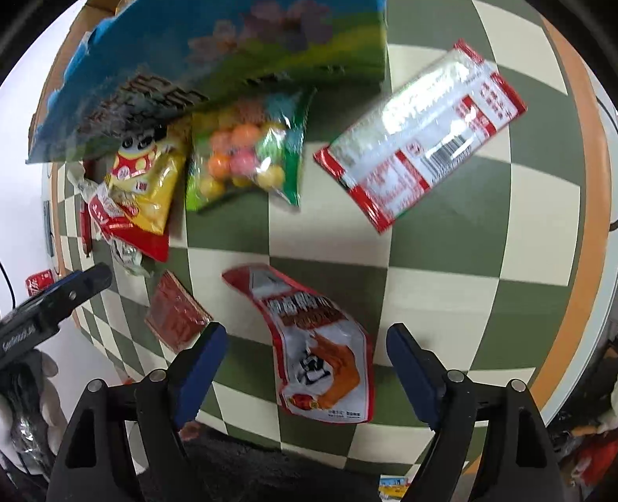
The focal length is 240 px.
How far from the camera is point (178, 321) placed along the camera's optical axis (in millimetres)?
206

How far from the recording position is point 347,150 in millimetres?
134

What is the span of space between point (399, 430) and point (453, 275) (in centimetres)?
15.3

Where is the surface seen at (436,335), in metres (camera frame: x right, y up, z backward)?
(0.087, -0.057, -0.143)

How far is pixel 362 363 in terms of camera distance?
161 mm

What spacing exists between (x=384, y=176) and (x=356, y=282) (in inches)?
2.67

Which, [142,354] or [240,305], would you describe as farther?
[142,354]

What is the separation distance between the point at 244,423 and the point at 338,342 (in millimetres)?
181

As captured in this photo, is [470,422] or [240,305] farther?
[240,305]

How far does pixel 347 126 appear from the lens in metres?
0.13

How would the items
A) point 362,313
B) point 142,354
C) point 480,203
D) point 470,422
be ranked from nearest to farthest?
point 470,422, point 480,203, point 362,313, point 142,354

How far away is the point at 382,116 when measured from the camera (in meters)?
0.12

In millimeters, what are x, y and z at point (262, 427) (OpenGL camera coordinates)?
(-51, -197, -218)

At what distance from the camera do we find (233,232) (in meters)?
0.17

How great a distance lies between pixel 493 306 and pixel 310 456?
252 mm

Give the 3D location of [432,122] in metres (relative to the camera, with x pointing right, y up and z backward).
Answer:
(0.072, 0.076, -0.115)

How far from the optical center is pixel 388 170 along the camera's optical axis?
0.424 ft

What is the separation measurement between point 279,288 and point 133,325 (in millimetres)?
243

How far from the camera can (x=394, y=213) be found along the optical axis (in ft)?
0.44

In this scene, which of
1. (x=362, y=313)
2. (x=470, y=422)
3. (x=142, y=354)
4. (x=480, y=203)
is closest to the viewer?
(x=470, y=422)

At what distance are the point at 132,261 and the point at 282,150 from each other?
185 mm

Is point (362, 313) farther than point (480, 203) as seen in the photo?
Yes

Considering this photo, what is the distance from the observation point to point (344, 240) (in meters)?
0.15
